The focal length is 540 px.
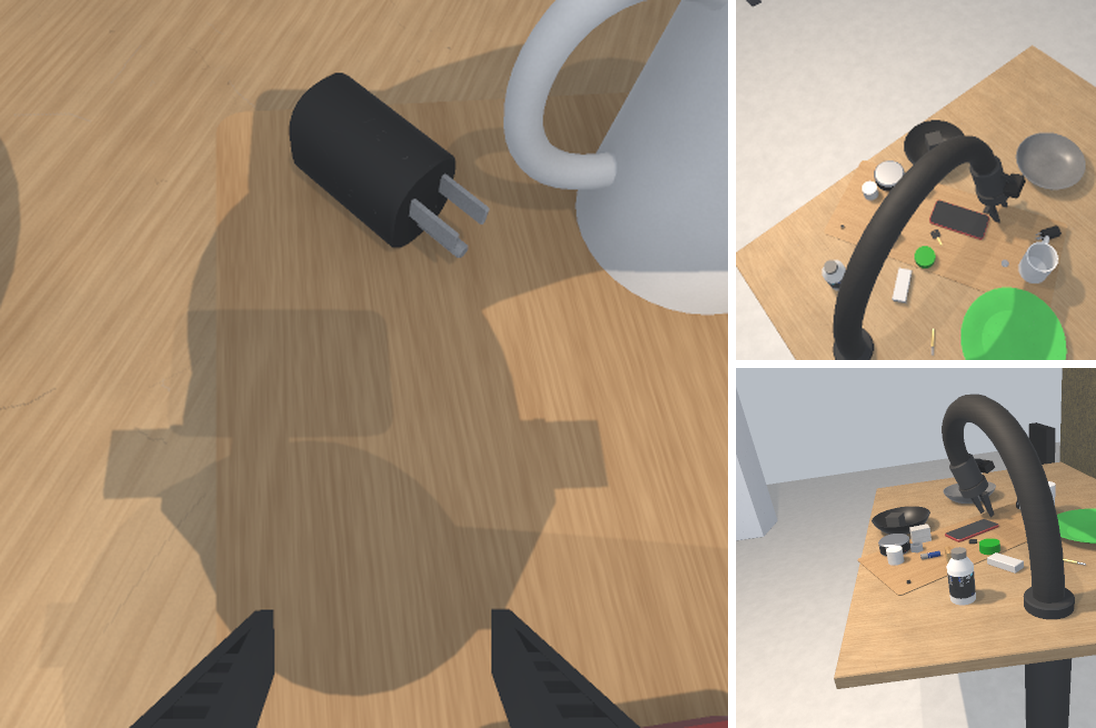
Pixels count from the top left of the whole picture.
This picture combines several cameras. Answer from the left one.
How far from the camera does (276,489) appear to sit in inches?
5.62

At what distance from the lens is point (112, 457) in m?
0.148

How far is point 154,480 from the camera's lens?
0.146 meters

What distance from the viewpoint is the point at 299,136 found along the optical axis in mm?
160

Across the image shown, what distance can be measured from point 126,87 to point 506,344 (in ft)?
0.542

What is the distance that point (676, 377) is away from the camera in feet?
0.515

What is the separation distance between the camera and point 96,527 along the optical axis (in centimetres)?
14.1

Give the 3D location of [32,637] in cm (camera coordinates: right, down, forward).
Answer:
(-7.9, 6.5, 13.1)

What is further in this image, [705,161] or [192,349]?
[192,349]

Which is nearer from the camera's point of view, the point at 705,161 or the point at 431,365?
the point at 705,161

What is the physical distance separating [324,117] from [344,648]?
0.139 meters

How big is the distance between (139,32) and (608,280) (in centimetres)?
19.7

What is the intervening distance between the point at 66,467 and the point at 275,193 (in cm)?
10.3

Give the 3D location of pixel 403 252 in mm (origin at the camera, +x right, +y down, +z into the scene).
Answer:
(13, -35, 172)

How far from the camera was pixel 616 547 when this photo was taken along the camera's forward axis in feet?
0.454

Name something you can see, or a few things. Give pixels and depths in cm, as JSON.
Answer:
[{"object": "mug", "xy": [710, 146], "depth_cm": 12.1}, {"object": "plug", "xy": [378, 164], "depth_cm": 14.8}]

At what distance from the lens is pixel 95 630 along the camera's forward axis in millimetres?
132
